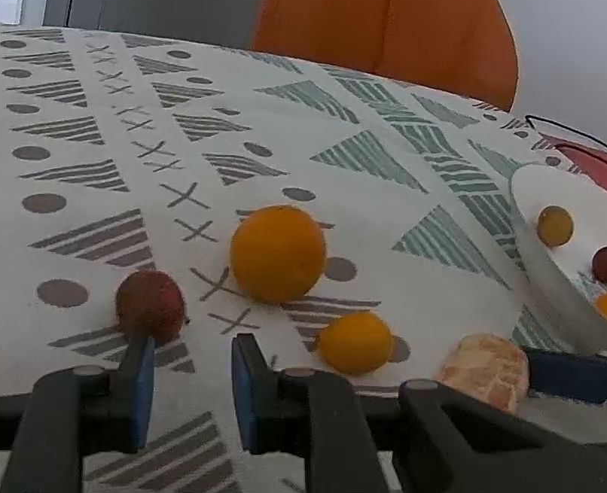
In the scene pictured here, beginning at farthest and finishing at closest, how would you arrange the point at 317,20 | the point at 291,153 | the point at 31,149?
the point at 317,20 > the point at 291,153 > the point at 31,149

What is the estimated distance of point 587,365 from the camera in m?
0.211

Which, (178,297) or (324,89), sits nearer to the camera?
(178,297)

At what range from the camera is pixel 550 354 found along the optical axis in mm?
227

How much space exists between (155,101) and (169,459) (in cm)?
23.1

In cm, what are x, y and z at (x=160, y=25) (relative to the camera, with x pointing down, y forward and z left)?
(-66.2, 154.2, 41.3)

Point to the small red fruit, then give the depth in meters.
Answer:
[150, 302], 0.177 meters

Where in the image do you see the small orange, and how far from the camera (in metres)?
(355, 342), 0.204 metres

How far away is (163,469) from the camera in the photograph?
15.3 cm

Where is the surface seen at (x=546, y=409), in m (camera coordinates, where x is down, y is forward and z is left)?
(0.075, 0.235, -0.115)

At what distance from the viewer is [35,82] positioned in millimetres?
296

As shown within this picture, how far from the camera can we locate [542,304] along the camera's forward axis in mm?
293

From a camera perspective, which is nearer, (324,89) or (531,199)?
(531,199)

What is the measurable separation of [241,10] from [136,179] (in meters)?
1.544

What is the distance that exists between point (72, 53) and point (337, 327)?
27.1 centimetres

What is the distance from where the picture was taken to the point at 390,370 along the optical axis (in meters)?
0.221

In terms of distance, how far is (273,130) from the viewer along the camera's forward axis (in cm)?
34.5

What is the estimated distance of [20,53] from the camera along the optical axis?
0.320 m

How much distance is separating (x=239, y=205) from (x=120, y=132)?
81 mm
